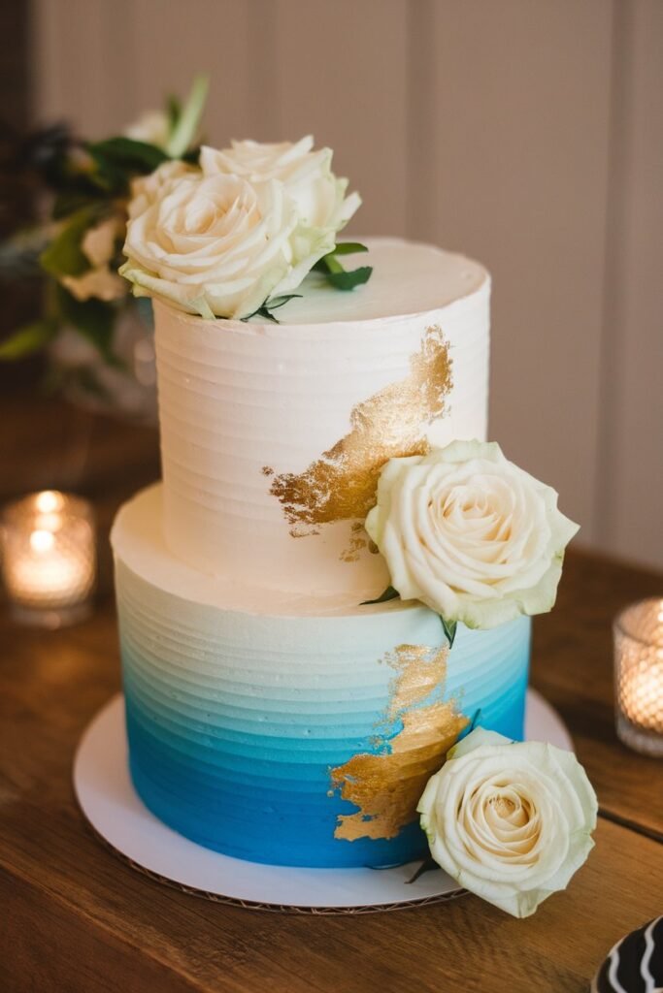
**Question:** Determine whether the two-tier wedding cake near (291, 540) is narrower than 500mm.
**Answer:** yes

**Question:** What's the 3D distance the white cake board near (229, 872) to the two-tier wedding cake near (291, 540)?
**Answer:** 16.8cm

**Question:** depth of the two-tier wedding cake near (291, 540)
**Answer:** 88.1cm

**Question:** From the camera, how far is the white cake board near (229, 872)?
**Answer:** 90.8cm

